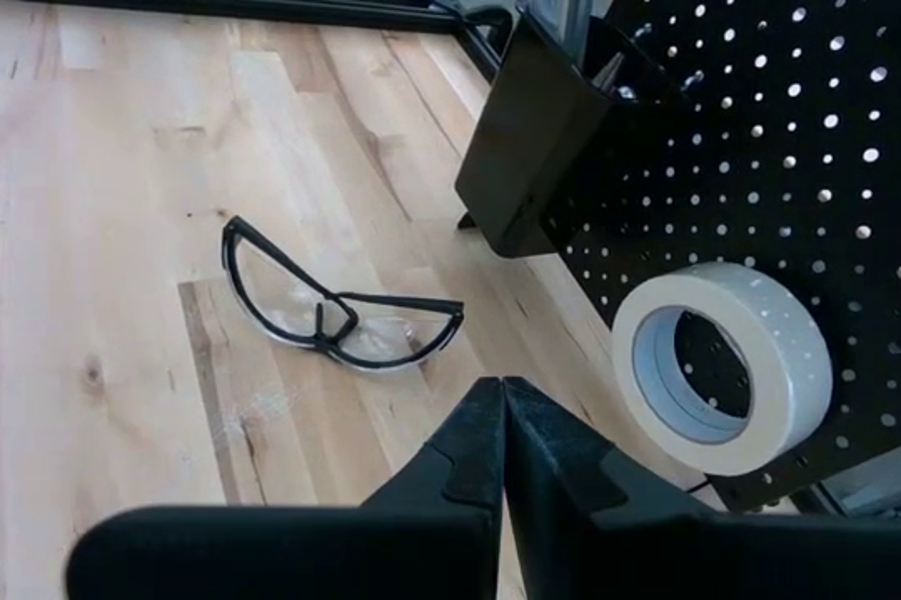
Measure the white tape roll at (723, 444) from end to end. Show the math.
Physical size ≈ 10.7 cm
Opposite edges: (664, 277), (778, 454)
Size in the image = √((778 − 664)² + (454 − 277)²) = 211 px
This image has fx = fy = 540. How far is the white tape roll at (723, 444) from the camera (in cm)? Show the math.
Distance = focal length × physical size ÷ size in the image = 540 × 10.7 ÷ 211 = 27.4 cm
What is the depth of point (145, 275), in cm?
33.7
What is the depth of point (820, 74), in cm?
26.0
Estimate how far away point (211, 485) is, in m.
0.28
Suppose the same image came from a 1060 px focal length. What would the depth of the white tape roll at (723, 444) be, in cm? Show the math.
Distance = focal length × physical size ÷ size in the image = 1060 × 10.7 ÷ 211 = 53.8 cm
